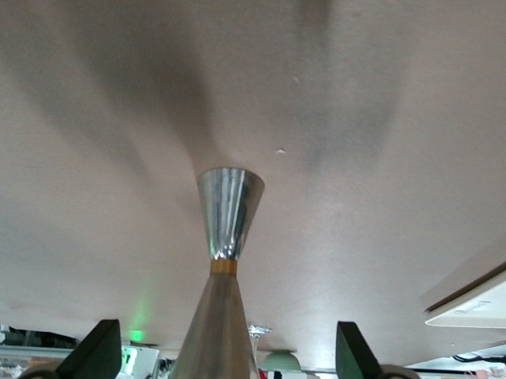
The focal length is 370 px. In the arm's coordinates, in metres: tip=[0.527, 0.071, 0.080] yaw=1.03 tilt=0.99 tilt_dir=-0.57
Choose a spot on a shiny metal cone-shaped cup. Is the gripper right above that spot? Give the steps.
Shiny metal cone-shaped cup: pixel (215, 367)
Spot straight below the gripper: (228, 342)
Gap right in the picture ≈ -0.005 m
Gap up in the picture ≈ 0.002 m
Picture right, in the arm's axes = (cos(yaw), sin(yaw)) = (cos(1.03), sin(1.03)) = (0.515, 0.857)
Picture up, in the arm's axes = (-sin(yaw), cos(yaw)) = (-0.857, 0.515)
Move = gap right × picture right + gap up × picture up = -0.005 × (0.515, 0.857) + 0.002 × (-0.857, 0.515) = (-0.004, -0.003) m
New position = tip + move = (0.527, 0.071) + (-0.004, -0.003) = (0.523, 0.068) m
Distance to move = √((-0.004)² + (-0.003)²) = 0.005 m
Lined up (within 0.02 m)? 0.005 < 0.02, so yes
